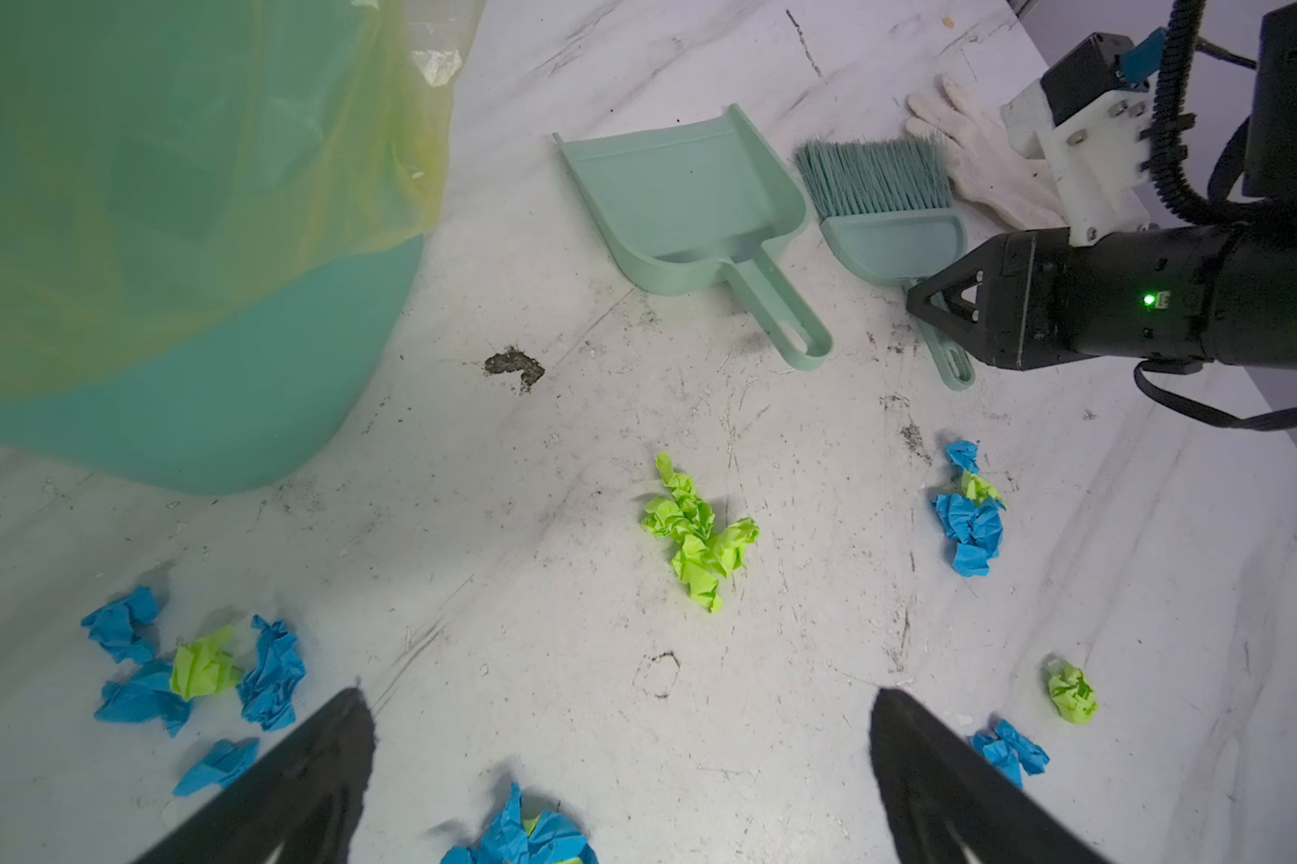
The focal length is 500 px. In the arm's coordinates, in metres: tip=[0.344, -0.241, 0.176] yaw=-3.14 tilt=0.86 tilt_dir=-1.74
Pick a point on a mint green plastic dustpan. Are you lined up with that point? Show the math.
Mint green plastic dustpan: at (691, 195)
Spot straight below the gripper: (556, 682)
Error right in the image ≈ 0.077 m
Error up in the image ≈ 0.286 m
Image right, in the arm's axes = (cos(yaw), sin(yaw)) = (cos(-3.14), sin(-3.14)) = (-1.000, -0.002)
Image up, in the arm's axes = (-sin(yaw), cos(yaw)) = (0.002, -1.000)
Move = error right * image right + error up * image up = 0.077 * (-1.000, -0.002) + 0.286 * (0.002, -1.000) = (-0.076, -0.286) m
New position = tip + move = (0.344, -0.241) + (-0.076, -0.286) = (0.268, -0.527) m
Length of the move = sqrt((-0.076)^2 + (-0.286)^2) = 0.296 m
Lined up (within 0.02 m)? 0.296 >= 0.02, so no
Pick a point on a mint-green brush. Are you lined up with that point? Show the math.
Mint-green brush: at (878, 186)
Spot straight below the gripper: (556, 682)
Error right in the image ≈ 0.231 m
Error up in the image ≈ 0.324 m
Image right, in the arm's axes = (cos(yaw), sin(yaw)) = (cos(-3.14), sin(-3.14)) = (-1.000, -0.002)
Image up, in the arm's axes = (-sin(yaw), cos(yaw)) = (0.002, -1.000)
Move = error right * image right + error up * image up = 0.231 * (-1.000, -0.002) + 0.324 * (0.002, -1.000) = (-0.230, -0.324) m
New position = tip + move = (0.344, -0.241) + (-0.230, -0.324) = (0.114, -0.565) m
Length of the move = sqrt((-0.230)^2 + (-0.324)^2) = 0.397 m
Lined up (within 0.02 m)? 0.397 >= 0.02, so no
